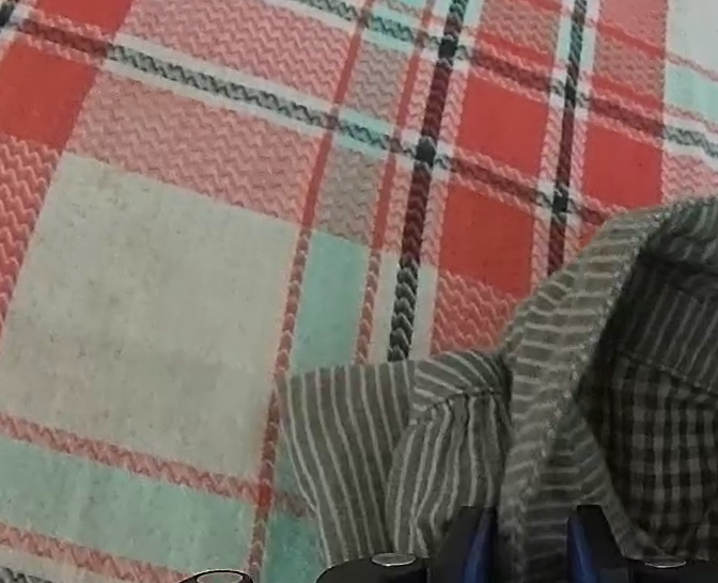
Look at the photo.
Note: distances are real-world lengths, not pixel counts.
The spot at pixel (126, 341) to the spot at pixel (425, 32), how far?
Around 15.9 cm.
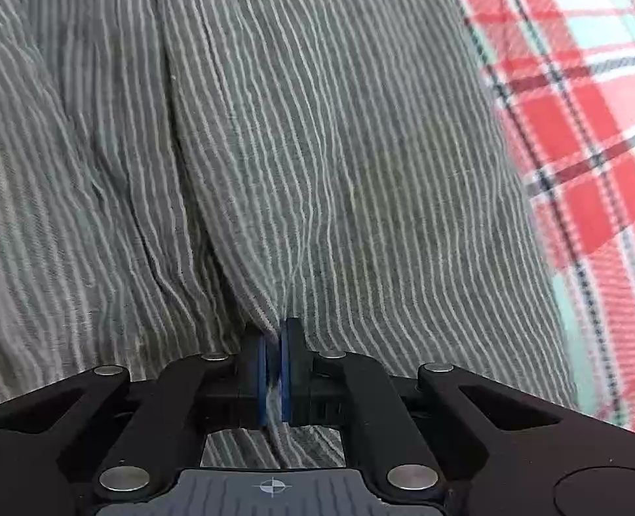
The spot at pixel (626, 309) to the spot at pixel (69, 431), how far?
Around 25.5 cm.
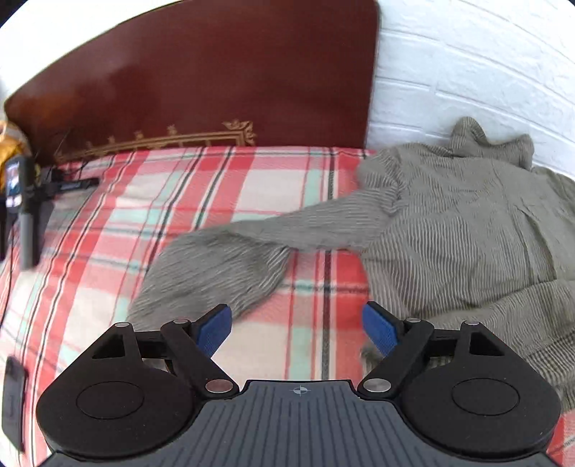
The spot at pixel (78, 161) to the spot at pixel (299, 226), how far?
Around 48.9 cm.
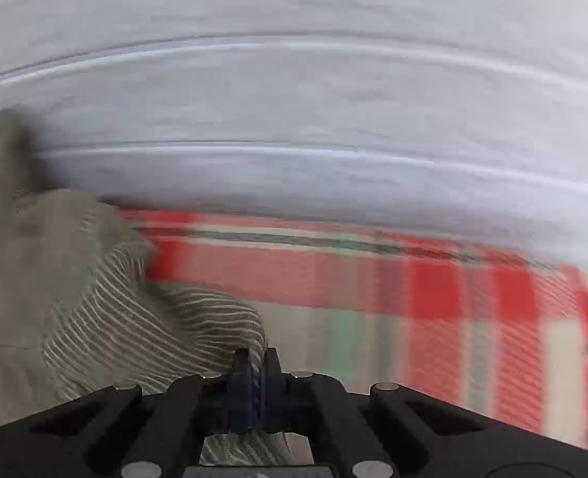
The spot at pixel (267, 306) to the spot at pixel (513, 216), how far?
Around 17.4 cm.
